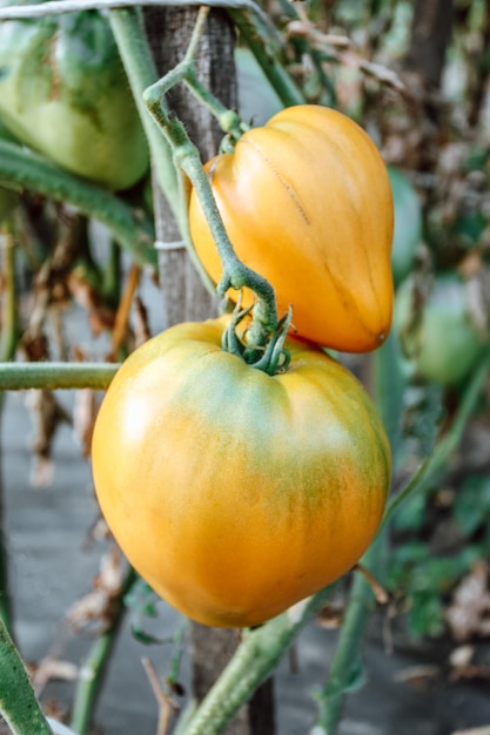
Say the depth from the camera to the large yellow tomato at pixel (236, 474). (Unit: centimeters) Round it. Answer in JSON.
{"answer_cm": 36}
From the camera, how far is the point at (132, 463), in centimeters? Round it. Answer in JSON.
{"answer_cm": 37}
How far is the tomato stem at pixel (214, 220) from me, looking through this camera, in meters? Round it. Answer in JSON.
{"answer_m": 0.36}
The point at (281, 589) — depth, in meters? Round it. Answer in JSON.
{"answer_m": 0.38}
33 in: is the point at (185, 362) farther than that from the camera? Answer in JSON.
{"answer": false}
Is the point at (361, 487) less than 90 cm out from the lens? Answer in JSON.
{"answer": true}
